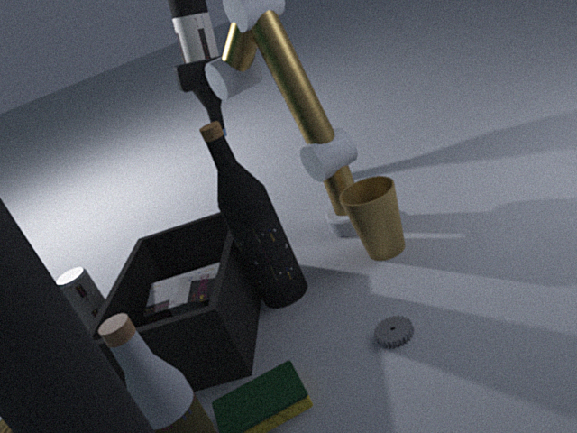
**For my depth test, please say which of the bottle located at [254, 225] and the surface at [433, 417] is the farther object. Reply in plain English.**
When the bottle located at [254, 225] and the surface at [433, 417] are compared by camera distance, the farther is the bottle located at [254, 225].

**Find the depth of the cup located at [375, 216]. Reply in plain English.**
The distance between the lens and the cup located at [375, 216] is 85.2 centimetres.

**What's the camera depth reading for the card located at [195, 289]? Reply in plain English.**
From the viewpoint of this photo, the card located at [195, 289] is 84.8 centimetres away.

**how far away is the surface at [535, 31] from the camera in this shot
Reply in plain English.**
Seen from the camera, the surface at [535, 31] lies at a depth of 164.3 centimetres.

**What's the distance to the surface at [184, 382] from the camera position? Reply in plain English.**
Relative to the camera, the surface at [184, 382] sits at a depth of 59.7 centimetres.

